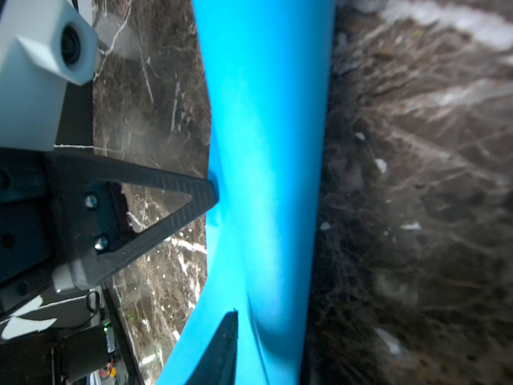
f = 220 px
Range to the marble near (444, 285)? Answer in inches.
around 2.4 inches

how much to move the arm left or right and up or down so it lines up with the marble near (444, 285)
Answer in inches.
2.0 inches right, 1.6 inches up

